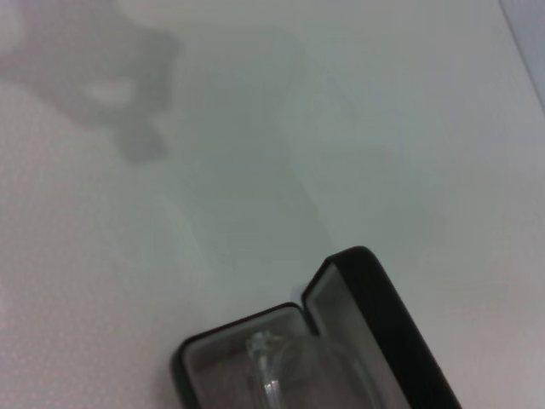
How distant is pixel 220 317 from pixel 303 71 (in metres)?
0.180

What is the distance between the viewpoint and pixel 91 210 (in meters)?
0.237

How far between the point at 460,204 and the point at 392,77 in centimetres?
10.7

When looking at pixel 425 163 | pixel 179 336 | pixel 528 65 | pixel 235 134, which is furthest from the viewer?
pixel 528 65

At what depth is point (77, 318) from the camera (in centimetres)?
21.4

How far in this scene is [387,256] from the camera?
30.7 centimetres

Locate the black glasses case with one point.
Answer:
[375,317]

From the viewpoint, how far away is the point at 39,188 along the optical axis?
0.231 metres

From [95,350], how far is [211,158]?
0.375 feet

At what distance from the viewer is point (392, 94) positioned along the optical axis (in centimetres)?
37.6

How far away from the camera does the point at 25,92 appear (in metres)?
0.248

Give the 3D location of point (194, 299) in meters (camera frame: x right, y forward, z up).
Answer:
(-0.039, 0.241, -0.044)

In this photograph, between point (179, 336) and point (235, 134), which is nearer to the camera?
point (179, 336)

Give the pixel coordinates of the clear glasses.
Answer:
(270,375)

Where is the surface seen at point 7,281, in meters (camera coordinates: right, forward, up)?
(-0.108, 0.208, -0.030)

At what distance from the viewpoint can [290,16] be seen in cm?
36.1

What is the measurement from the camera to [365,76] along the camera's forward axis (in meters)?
0.371

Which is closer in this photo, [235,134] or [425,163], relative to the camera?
[235,134]

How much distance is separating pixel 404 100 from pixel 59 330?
0.910 ft
